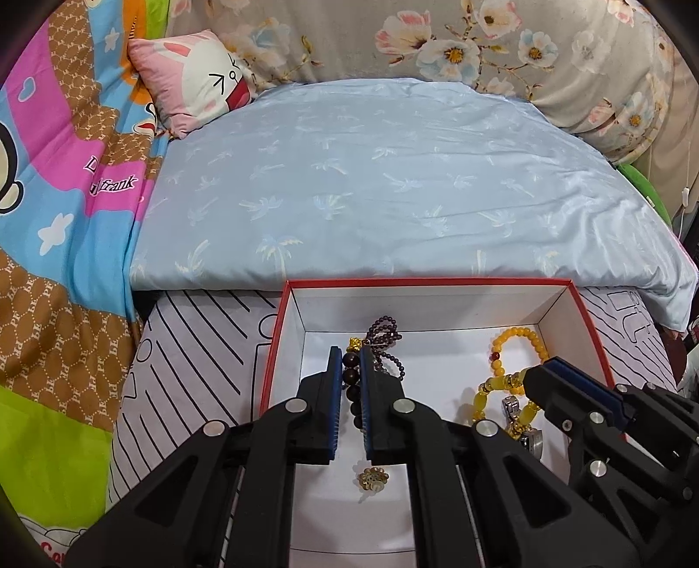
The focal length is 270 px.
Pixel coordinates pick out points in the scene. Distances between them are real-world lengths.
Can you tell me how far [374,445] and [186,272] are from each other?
0.756ft

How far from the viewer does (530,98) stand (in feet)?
2.129

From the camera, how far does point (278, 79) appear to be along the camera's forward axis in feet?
2.268

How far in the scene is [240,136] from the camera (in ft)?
1.424

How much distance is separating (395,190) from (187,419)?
1.013 feet

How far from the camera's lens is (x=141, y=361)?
195mm

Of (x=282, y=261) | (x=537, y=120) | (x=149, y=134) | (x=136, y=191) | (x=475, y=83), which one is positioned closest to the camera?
(x=282, y=261)

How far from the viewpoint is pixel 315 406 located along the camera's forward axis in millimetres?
81

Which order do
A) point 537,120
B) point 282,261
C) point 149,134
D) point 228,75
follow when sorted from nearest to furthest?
point 282,261
point 149,134
point 228,75
point 537,120

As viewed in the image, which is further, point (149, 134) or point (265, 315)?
point (149, 134)

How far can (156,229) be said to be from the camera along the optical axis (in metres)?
0.261

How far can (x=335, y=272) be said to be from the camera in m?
0.216

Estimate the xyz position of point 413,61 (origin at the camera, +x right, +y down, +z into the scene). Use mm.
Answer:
(210, -727, 637)

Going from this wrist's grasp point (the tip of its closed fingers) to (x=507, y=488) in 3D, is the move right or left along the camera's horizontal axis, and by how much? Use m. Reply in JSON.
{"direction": "right", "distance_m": 0.037}

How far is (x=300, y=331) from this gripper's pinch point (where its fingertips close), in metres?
0.080

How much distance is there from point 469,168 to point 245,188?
12.14 inches

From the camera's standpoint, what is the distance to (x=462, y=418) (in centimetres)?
16.7

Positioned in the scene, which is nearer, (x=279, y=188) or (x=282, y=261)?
(x=282, y=261)

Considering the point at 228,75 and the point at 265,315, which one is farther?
the point at 228,75

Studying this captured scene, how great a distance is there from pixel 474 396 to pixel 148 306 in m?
0.341

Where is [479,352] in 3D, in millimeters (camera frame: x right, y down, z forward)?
(108, 57, 201)

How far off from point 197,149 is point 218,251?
340 mm

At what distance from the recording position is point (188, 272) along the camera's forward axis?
22.1 centimetres

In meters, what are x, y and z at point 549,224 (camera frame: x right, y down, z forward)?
(0.243, -0.072, 0.256)

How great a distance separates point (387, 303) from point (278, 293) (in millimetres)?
109

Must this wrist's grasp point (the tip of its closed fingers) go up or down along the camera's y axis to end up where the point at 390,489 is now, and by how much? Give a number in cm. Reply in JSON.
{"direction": "down", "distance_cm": 10.1}

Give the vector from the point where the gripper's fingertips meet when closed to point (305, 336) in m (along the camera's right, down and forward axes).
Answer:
(-0.036, 0.009, 0.087)
